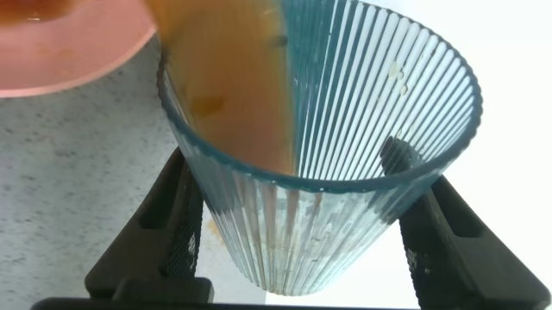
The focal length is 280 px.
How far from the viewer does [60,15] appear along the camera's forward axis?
0.13 meters

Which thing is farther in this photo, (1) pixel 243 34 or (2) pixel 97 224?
(2) pixel 97 224

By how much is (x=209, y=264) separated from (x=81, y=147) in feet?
0.99

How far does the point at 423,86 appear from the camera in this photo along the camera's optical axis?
10.4 cm

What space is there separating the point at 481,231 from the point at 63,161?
23.9 centimetres

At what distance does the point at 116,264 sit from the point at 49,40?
0.11 meters

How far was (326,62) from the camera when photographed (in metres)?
0.13

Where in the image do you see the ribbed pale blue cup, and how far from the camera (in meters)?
(346, 172), 0.145 meters

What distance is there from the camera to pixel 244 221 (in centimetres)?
7.9

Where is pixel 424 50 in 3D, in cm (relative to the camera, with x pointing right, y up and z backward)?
(5.6, 4.0, -10.2)

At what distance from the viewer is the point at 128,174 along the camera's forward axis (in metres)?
0.25

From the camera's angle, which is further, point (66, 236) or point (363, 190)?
point (66, 236)

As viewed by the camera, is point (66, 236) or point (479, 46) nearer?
point (66, 236)

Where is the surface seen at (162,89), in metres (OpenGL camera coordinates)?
(-0.030, 0.018, -0.075)

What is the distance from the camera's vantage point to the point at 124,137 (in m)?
0.23

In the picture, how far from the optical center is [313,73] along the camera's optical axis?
0.13 m

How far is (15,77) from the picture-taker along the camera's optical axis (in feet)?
0.34

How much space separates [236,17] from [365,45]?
0.177 feet
